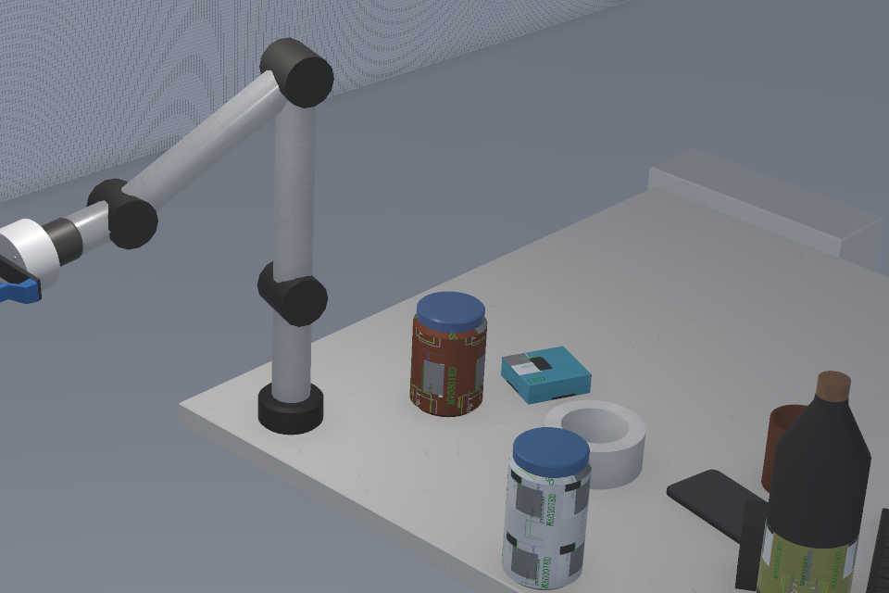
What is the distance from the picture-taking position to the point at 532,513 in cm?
210.0

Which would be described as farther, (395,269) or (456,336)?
(395,269)

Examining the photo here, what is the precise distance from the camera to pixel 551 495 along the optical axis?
2.09 metres

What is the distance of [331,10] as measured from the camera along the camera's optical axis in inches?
217.73

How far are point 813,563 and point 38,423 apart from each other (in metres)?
2.40

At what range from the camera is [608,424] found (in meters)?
2.38

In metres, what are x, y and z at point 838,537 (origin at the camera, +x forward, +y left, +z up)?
(1.955, -0.365, -0.224)

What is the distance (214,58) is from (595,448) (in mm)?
3170

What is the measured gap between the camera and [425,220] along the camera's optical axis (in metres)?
4.98

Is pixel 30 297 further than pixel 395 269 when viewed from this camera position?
No

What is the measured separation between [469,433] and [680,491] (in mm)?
258

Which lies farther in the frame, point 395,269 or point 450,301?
point 395,269

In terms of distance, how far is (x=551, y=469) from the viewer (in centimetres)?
207.6

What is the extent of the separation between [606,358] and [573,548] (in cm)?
49.9

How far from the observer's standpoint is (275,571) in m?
3.68

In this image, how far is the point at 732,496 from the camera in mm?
2305

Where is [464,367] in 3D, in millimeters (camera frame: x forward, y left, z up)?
(2411, -23, -81)
